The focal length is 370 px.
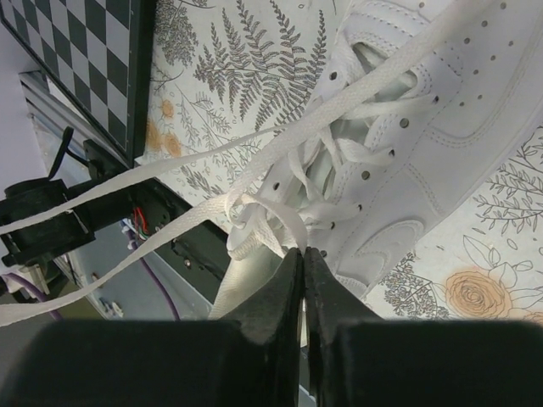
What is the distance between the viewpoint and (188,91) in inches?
13.56

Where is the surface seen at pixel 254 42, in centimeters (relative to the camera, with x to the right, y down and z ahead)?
(-1.2, -11.6, 26.8)

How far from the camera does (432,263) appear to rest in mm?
236

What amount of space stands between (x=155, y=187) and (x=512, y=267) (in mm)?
382

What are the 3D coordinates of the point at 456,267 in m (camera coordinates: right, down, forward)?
(0.119, 0.041, 0.224)

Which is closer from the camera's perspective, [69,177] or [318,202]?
[318,202]

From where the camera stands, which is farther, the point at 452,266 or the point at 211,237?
the point at 211,237

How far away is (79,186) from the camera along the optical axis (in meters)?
0.470

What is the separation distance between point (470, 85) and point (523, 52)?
0.020 m

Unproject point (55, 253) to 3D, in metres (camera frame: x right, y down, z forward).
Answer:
(-0.237, 0.056, 0.425)

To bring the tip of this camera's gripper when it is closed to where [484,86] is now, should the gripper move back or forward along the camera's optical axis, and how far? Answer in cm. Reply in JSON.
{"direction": "back", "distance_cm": 2.0}

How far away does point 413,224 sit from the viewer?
167 millimetres

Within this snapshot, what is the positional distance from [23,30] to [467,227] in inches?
22.70

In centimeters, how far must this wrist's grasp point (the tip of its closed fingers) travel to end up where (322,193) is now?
2.6

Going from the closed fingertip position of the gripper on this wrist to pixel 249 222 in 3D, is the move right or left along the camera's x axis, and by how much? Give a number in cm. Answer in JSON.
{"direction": "left", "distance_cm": 2.3}

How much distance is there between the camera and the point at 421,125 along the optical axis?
0.139 meters

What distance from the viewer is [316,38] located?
0.232 m

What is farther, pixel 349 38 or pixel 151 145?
pixel 151 145

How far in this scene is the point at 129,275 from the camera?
2.220 feet

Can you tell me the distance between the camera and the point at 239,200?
0.161 meters

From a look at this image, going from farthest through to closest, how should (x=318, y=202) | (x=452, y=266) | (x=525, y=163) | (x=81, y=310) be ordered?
1. (x=81, y=310)
2. (x=452, y=266)
3. (x=525, y=163)
4. (x=318, y=202)

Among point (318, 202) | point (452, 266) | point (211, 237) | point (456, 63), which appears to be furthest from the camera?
point (211, 237)

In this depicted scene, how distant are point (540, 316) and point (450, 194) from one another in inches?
4.27

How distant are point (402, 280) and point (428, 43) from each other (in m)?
0.180

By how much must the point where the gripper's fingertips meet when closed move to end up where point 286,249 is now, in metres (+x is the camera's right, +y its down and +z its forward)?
(-0.007, 0.001, 0.016)

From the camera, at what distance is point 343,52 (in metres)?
0.139

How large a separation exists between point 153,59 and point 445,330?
38.3 centimetres
